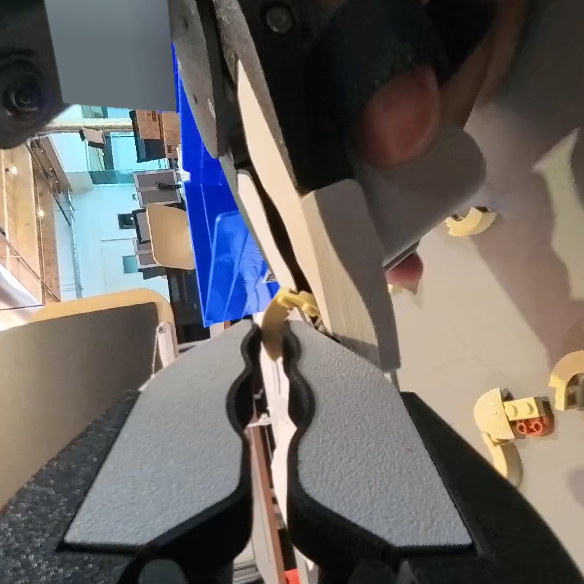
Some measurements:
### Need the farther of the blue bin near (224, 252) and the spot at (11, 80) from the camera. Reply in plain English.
The farther one is the blue bin near (224, 252).

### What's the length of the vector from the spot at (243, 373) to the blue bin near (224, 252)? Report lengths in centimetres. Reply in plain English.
About 24.0 centimetres.

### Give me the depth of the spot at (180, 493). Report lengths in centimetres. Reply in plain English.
Somewhere near 6.4 centimetres.

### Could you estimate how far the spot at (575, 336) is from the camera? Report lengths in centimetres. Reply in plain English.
About 15.0 centimetres.

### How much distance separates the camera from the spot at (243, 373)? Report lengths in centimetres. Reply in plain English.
About 9.8 centimetres from the camera.

